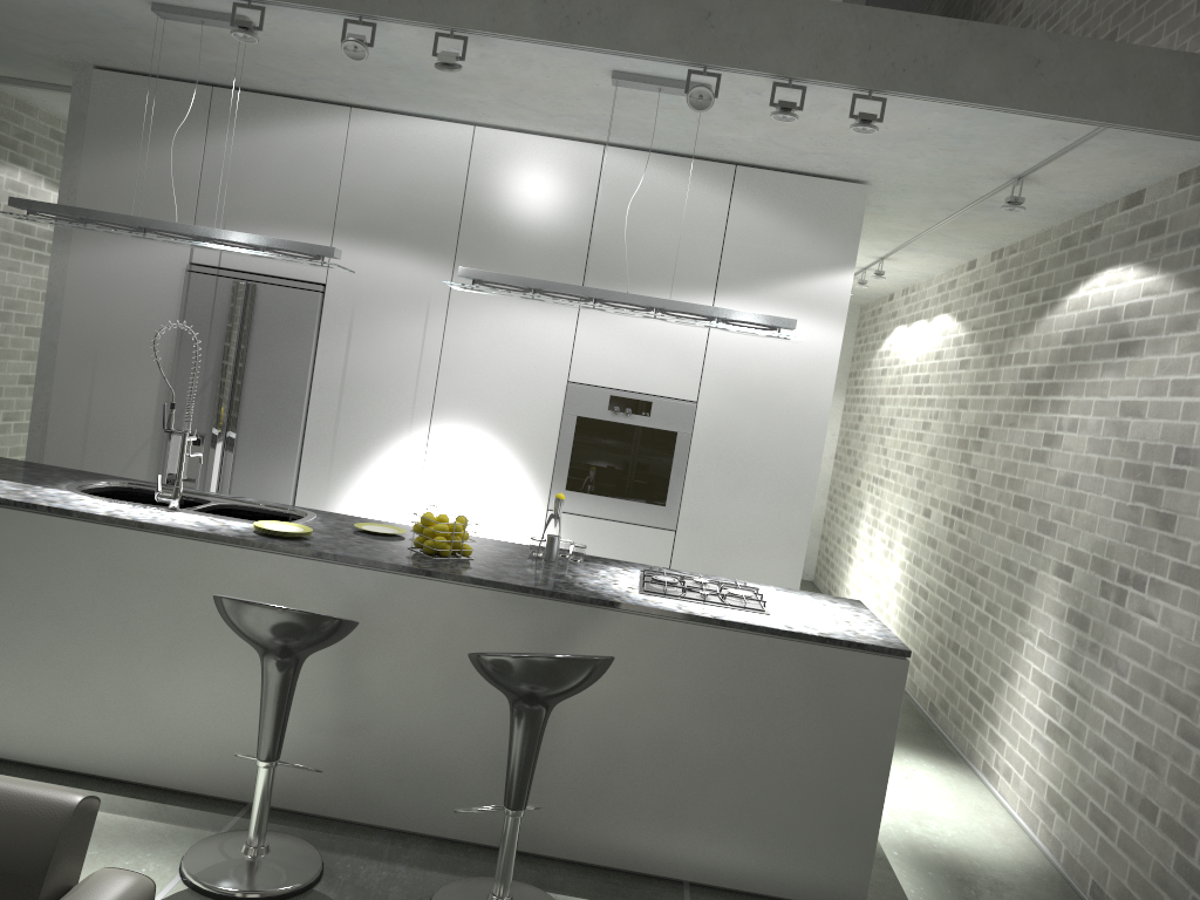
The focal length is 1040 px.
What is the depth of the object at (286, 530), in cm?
393.9
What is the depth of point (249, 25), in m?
4.019
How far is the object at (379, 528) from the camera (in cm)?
433.3
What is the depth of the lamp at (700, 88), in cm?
398.6
